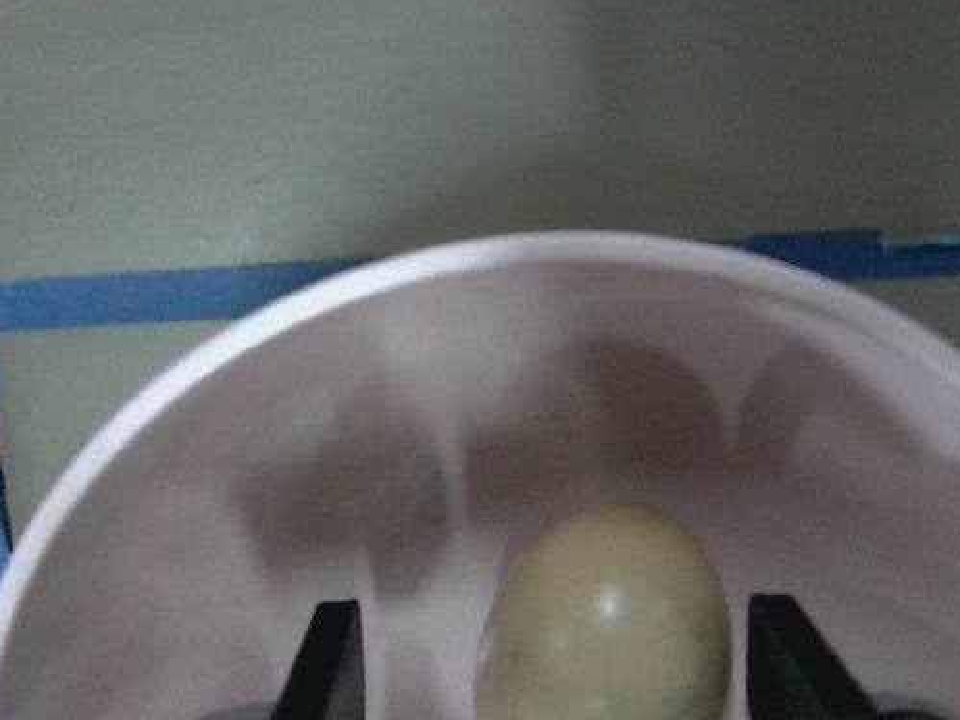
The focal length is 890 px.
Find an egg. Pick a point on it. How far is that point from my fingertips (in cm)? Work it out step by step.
Where the fingertips would meet: at (551, 642), depth ≈ 16.0 cm
Egg: at (603, 661), depth ≈ 13.9 cm
Forward = object depth - fingertip depth = 13.9 - 16.0 = -2.1 cm
Right of the fingertips ≈ 0.7 cm
Down from the fingertips ≈ -0.5 cm
Total distance = √(forward² + right² + down²) = √((-2.1)² + 0.7² + (-0.5)²) = 2.3 cm
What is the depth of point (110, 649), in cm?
13.3
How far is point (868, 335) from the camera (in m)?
0.15
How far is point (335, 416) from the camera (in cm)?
15.5
